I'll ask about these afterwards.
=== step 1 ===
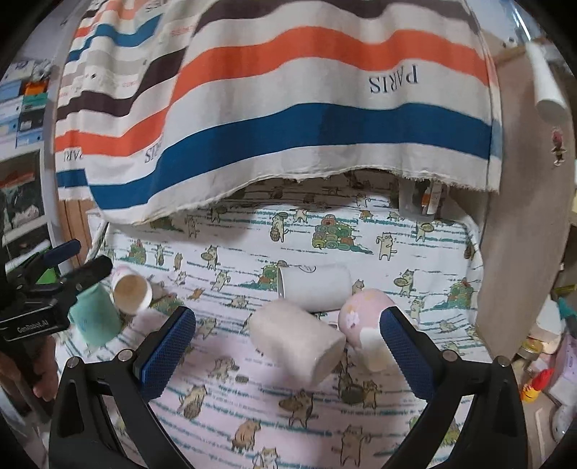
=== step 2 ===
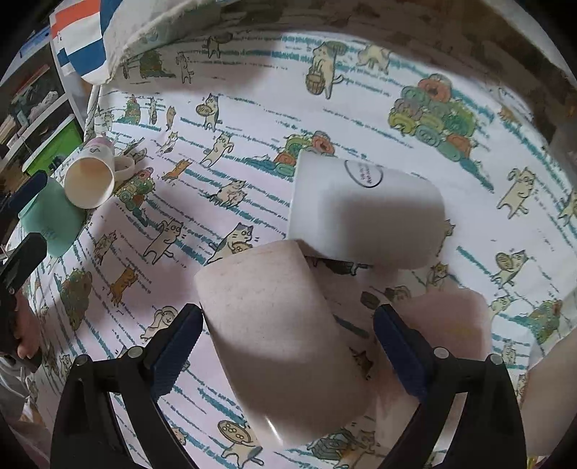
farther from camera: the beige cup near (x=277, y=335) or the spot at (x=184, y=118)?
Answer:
spot at (x=184, y=118)
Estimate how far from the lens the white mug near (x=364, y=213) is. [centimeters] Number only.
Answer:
12.8
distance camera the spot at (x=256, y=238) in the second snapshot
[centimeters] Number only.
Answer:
19.8
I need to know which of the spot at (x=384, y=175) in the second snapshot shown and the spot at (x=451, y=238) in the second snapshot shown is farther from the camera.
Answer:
spot at (x=451, y=238) in the second snapshot shown
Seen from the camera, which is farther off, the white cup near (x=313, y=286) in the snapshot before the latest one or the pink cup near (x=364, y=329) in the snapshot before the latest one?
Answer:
white cup
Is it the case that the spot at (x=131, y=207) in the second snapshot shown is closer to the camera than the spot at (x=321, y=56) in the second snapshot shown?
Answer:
no
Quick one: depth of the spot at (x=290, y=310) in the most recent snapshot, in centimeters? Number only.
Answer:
10.0
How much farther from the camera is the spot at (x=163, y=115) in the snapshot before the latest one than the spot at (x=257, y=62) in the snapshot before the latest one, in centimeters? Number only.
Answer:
8.6
